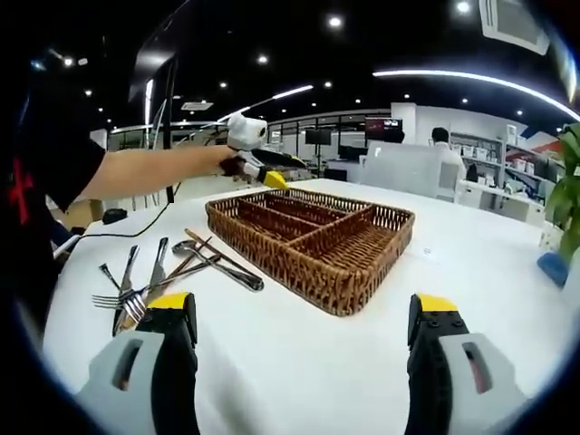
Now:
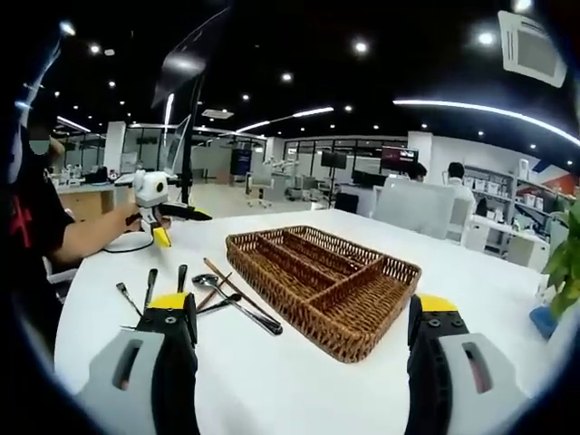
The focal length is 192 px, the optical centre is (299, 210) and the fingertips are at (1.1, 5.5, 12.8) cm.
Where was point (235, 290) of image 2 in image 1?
[215, 252]
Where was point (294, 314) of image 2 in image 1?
[274, 266]
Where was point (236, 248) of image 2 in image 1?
[215, 211]
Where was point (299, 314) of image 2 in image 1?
[279, 264]
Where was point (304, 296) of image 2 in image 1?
[284, 241]
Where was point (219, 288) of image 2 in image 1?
[198, 252]
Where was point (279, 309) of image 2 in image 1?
[259, 263]
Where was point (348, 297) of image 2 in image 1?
[337, 247]
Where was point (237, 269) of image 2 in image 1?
[217, 233]
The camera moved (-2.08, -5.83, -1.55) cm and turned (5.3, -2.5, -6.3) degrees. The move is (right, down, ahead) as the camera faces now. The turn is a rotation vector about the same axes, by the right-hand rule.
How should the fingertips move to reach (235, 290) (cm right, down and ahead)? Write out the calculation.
Same point in image 1: (215, 252)
Lens distortion: too large to triangulate
Estimated depth ≈ 29.3 cm
Right of the camera ≈ -10.8 cm
Down from the camera ≈ 13.5 cm
From the fingertips = (right, down, depth) - fingertips = (-10.8, 13.5, 29.3) - (1.1, 5.5, 12.8) = (-11.9, 8.0, 16.5) cm
If I closed now, would that point be between the fingertips? no
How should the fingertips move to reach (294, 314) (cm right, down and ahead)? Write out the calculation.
Same point in image 1: (274, 266)
Lens distortion: too large to triangulate
Estimated depth ≈ 23.0 cm
Right of the camera ≈ -0.8 cm
Down from the camera ≈ 14.0 cm
From the fingertips = (right, down, depth) - fingertips = (-0.8, 14.0, 23.0) - (1.1, 5.5, 12.8) = (-1.9, 8.5, 10.2) cm
If I closed now, would that point be between the fingertips? no
